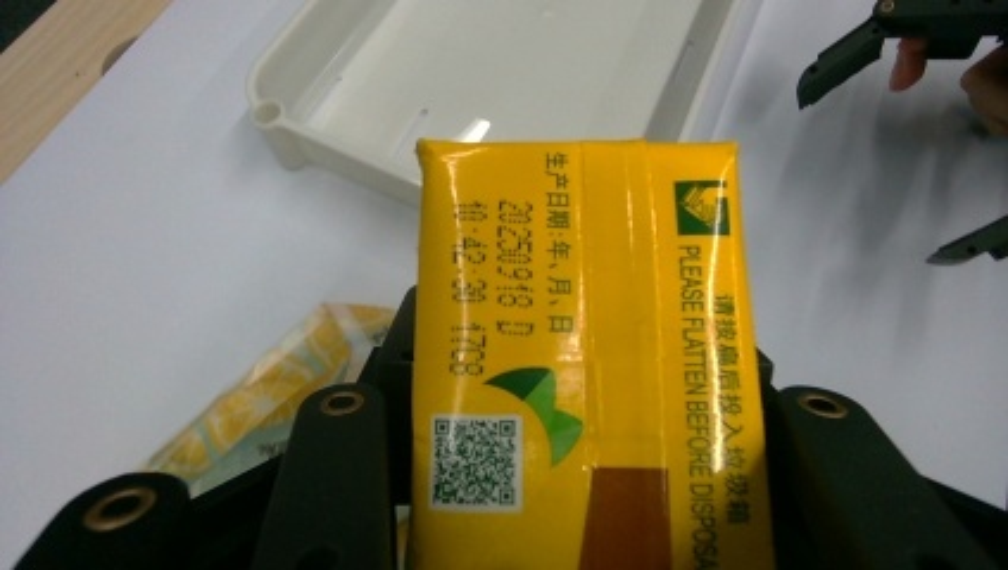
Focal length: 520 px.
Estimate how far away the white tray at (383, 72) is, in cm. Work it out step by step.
True span ≈ 25.1 cm
Edges: (250, 102), (719, 102)
Span in the image = 719 − 250 = 469 px
Distance = focal length × true span ÷ span in the image = 520 × 25.1 ÷ 469 = 27.8 cm
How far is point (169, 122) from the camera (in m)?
0.284
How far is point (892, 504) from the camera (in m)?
0.052
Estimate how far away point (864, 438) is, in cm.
6.3
